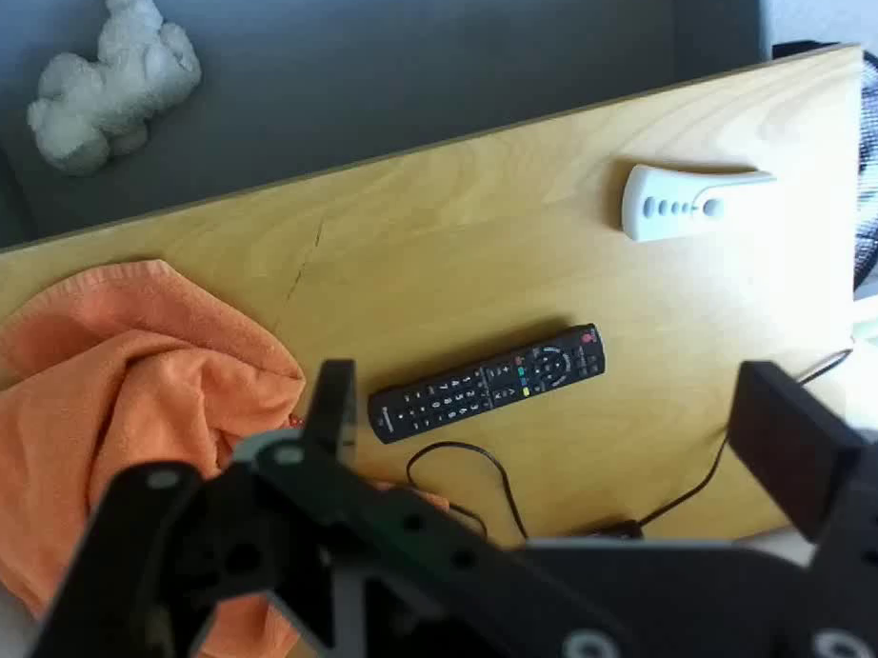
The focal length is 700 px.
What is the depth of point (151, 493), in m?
0.103
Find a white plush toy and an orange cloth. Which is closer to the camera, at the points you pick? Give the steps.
White plush toy: pixel (113, 83), depth ≈ 64.0 cm
Orange cloth: pixel (128, 401), depth ≈ 50.7 cm
Compare the depths: 50.7 < 64.0
Answer: orange cloth
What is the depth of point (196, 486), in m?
0.107
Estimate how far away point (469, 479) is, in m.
0.666
